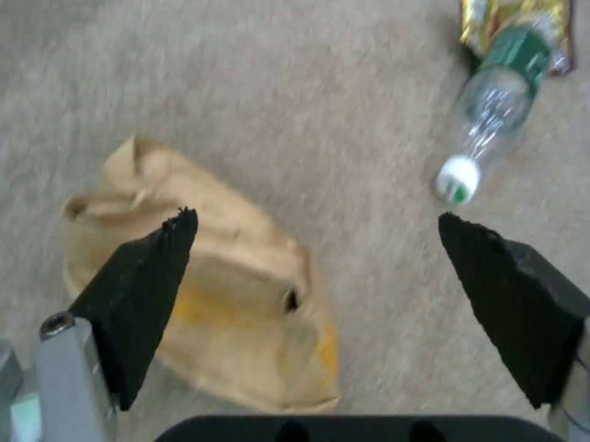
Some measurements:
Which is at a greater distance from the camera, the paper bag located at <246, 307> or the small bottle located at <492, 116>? the small bottle
